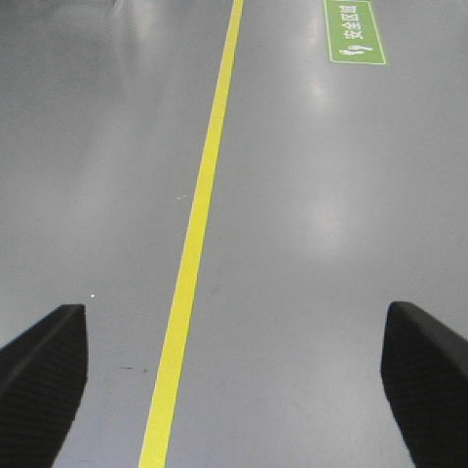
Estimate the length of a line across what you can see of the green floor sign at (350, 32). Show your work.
True span ≈ 27.1 cm
Edge pixels: (328, 34), (377, 30)
Span in pixels = sqrt((377 - 328)^2 + (34 - 30)^2) = 49 px
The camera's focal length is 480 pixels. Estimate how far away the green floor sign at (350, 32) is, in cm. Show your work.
Distance = focal length * true span / span in pixels = 480 * 27.1 / 49 = 265.5 cm
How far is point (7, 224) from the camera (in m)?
1.494
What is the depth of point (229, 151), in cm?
179.2
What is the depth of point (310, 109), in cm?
201.1
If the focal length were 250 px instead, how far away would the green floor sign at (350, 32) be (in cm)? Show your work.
Distance = focal length * true span / span in pixels = 250 * 27.1 / 49 = 138.3 cm
